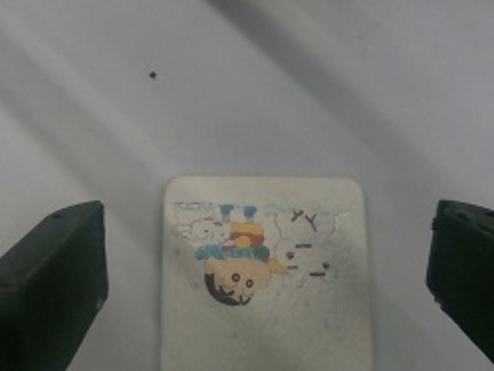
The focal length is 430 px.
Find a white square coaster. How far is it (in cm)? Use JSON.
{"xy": [266, 318], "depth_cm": 12.1}
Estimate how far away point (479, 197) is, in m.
0.13
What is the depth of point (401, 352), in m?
0.12
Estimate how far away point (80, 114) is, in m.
0.13
